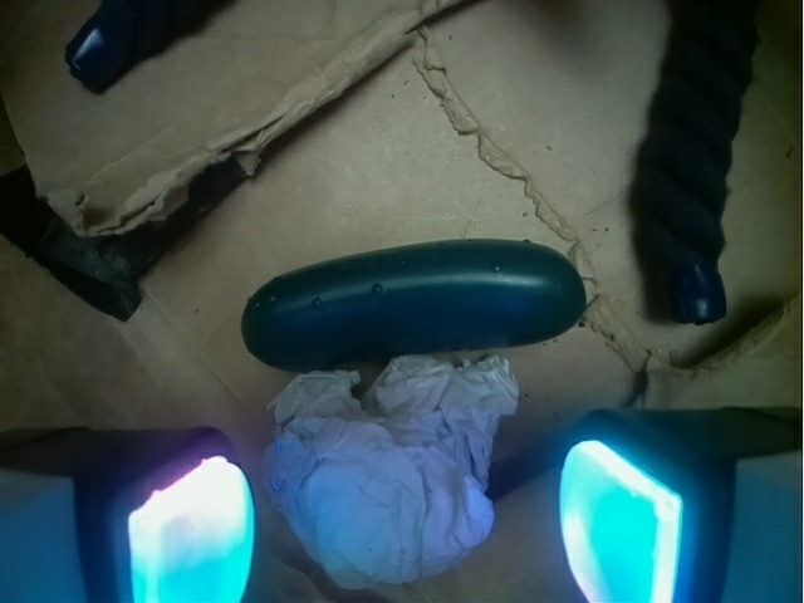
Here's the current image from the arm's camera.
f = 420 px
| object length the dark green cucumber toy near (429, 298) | 3 in |
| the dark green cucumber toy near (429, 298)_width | 1 in |
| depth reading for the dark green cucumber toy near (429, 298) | 3 in |
